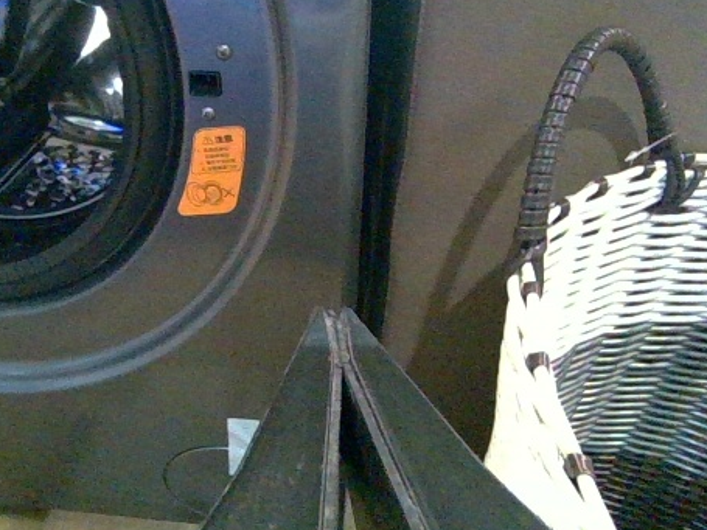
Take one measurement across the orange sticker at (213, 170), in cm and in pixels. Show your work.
Physical span ~ 3.2 cm
Endpoints: (189, 166), (241, 176)
Span in pixels = sqrt((241 - 189)**2 + (176 - 166)**2) = 53 px
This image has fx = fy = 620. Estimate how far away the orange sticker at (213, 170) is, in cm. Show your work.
Distance from the camera = focal length * physical span / span in pixels = 620 * 3.2 / 53 = 37.4 cm
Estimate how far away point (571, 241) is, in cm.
30.2
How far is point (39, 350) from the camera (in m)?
0.48
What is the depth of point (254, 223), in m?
0.39
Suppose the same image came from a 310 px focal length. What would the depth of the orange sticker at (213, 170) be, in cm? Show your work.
Distance from the camera = focal length * physical span / span in pixels = 310 * 3.2 / 53 = 18.7 cm
